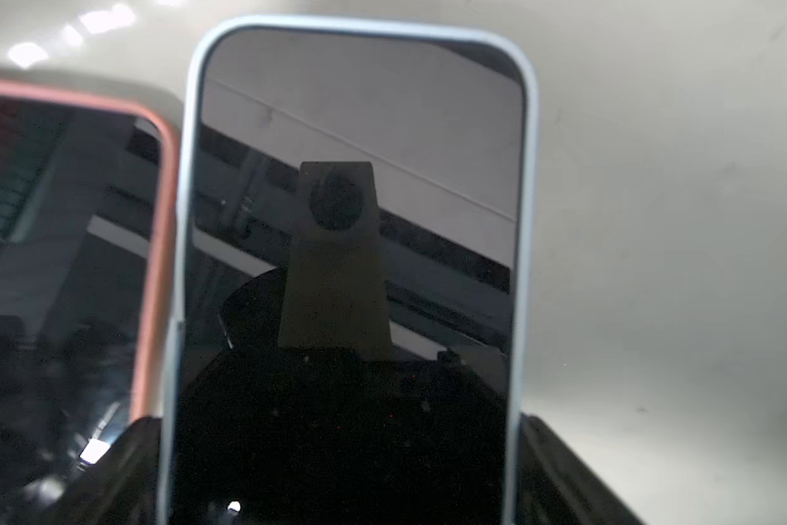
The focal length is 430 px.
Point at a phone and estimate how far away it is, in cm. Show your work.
Location: (387, 371)
Endpoints: (172, 295), (525, 316)
Span in pixels = √((525 − 172)² + (316 − 295)²) = 354 px
True span ≈ 7.0 cm
Distance = focal length × true span / span in pixels = 430 × 7.0 / 354 = 8.5 cm
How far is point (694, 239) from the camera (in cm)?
12.3
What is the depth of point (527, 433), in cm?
8.8
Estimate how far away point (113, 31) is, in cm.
11.0
